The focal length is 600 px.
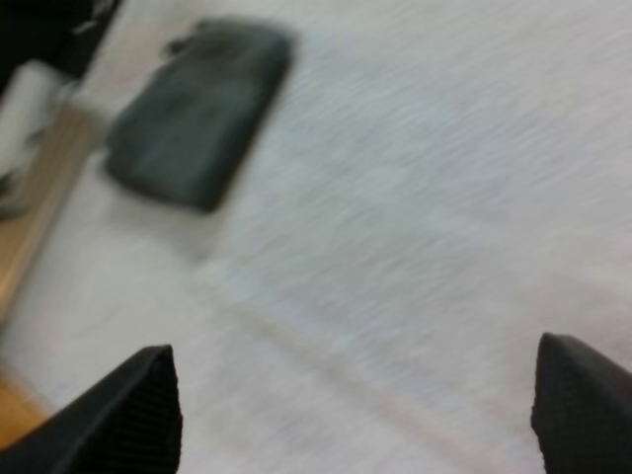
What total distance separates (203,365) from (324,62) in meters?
0.257

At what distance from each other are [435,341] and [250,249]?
0.167 meters

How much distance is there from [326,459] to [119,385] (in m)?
0.317

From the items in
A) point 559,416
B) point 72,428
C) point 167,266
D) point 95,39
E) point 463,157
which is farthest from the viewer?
point 95,39

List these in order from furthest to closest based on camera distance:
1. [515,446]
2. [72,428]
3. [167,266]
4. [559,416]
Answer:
1. [167,266]
2. [515,446]
3. [559,416]
4. [72,428]

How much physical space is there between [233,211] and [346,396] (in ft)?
0.592

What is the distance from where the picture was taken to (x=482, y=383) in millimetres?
349

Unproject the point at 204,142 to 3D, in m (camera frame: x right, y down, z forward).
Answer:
(-0.097, -0.085, 0.494)

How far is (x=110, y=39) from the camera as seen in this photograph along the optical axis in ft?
2.137

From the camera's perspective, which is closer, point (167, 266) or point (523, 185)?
point (523, 185)

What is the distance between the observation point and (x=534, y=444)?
1.072ft

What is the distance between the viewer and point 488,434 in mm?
340

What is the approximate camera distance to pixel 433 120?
41.8 centimetres

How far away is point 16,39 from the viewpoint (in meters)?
0.751

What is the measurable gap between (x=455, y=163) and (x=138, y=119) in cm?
30.1

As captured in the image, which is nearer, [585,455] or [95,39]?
[585,455]

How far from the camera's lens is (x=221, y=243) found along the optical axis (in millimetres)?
481

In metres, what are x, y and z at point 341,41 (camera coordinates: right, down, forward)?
(0.014, -0.164, 0.483)

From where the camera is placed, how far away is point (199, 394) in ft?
1.470

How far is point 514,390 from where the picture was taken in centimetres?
34.0

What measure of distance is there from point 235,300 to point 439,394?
174 millimetres

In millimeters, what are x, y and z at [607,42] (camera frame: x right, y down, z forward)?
(174, -125, 371)

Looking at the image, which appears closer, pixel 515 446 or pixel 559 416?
pixel 559 416
